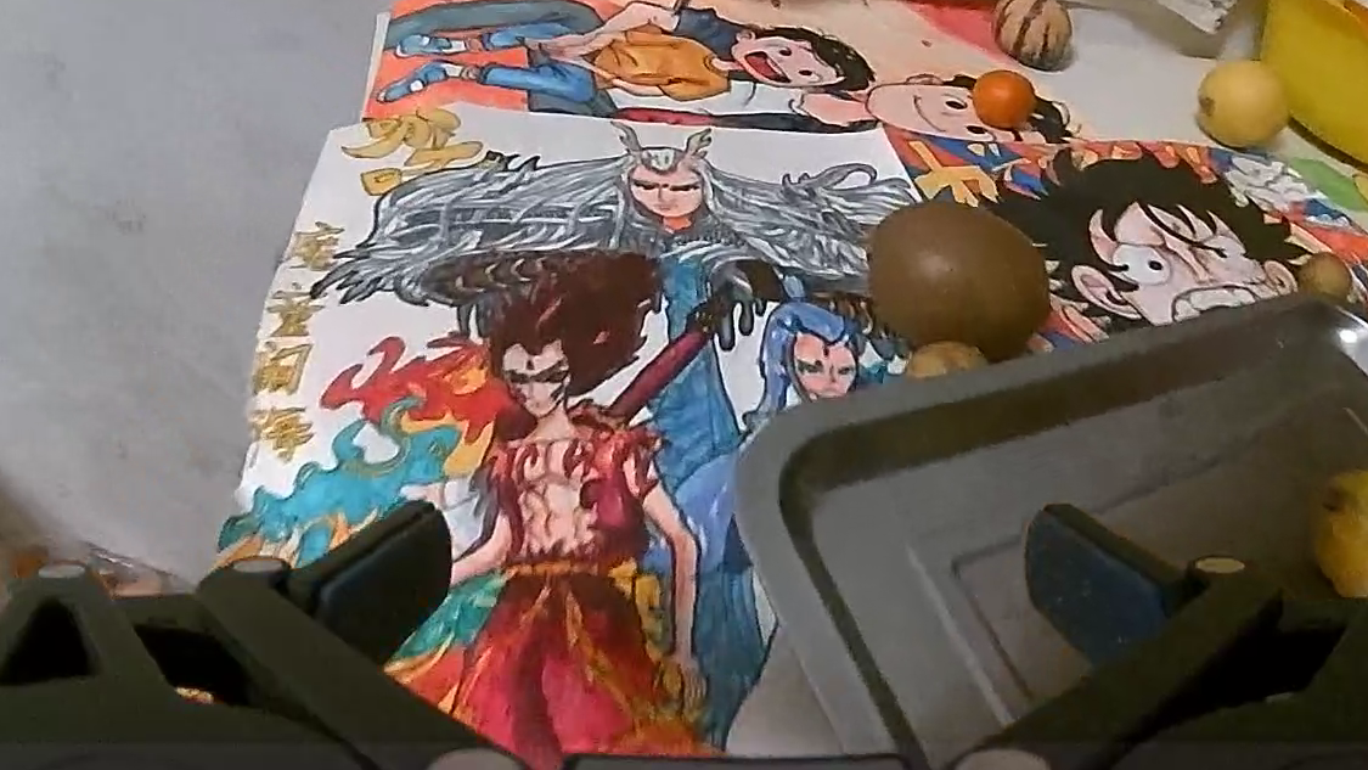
If you're looking at the yellow fruit at <1239, 99> in the image and want to look at the brown round fruit at <956, 275> next, which way do you shift your gaze, right or left?
left
After applying np.flipud to the image, which would appear lower, the brown round fruit at <956, 275> or the yellow fruit at <1239, 99>?
the yellow fruit
If the robot finishes with the yellow fruit at <1239, 99> and moves on to the brown round fruit at <956, 275>, is its sideways motion in the image to the right or left?
left
